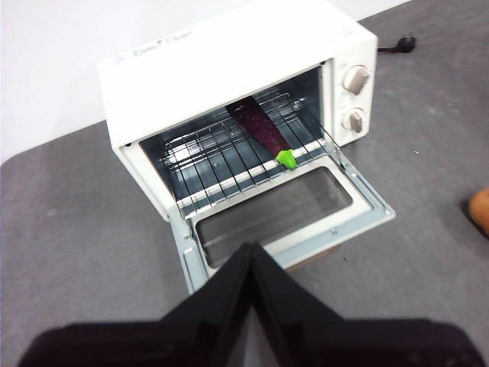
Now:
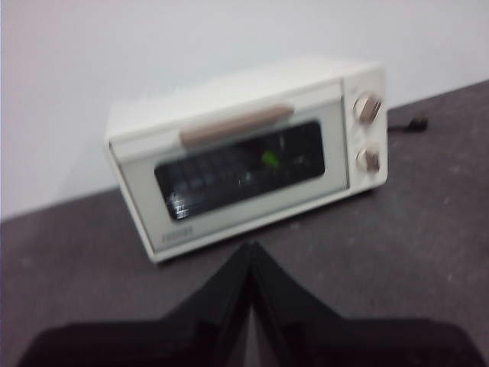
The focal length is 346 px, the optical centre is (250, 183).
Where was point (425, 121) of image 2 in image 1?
[413, 40]
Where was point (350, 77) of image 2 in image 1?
[340, 54]
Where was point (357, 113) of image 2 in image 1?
[345, 86]
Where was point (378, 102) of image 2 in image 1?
[365, 76]
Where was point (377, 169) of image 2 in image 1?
[359, 130]
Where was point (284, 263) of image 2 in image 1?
[276, 219]
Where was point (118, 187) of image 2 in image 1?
hidden
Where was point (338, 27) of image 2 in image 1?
out of view
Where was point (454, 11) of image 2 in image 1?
out of view
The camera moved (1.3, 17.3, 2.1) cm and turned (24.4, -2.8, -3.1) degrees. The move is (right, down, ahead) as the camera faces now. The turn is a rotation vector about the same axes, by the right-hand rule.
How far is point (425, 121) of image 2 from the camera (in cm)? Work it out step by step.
Same point in image 1: (413, 40)
Lens distortion: small
Without the rotation = (413, 40) rotated by (-24.4, 2.8, 3.1) degrees = (425, 202)
Shift in y = 202 - 121 = 81 px
Pixels from centre = 202 - 183 = 19 px
Depth = (focal length * move down - pixels from centre * move ahead) / shift = (346 * 17.3 - 19 * 2.1) / 81 = (5985.8 - 39.9) / 81 = 5945.9 / 81 = 73.4 cm
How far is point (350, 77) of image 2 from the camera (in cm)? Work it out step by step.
Same point in image 1: (340, 54)
Lens distortion: small
Without the rotation = (340, 54) rotated by (-24.4, 2.8, 3.1) degrees = (355, 211)
Shift in y = 211 - 77 = 134 px
Pixels from centre = 211 - 183 = 28 px
Depth = (focal length * move down - pixels from centre * move ahead) / shift = (346 * 17.3 - 28 * 2.1) / 134 = (5985.8 - 58.8) / 134 = 5927 / 134 = 44.2 cm
